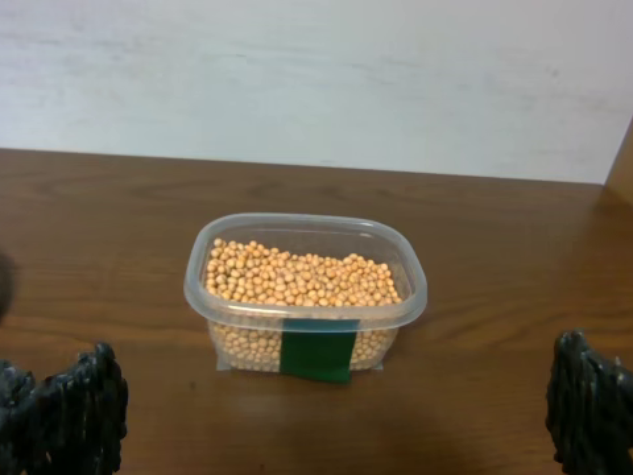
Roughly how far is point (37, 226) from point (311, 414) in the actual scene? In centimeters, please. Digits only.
34.3
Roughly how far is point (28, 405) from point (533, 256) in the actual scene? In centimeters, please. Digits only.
49.6
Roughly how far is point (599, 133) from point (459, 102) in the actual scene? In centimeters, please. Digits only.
23.8
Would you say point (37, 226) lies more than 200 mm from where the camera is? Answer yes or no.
yes
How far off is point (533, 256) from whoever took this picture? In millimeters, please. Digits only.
473
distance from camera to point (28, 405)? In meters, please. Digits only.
0.072
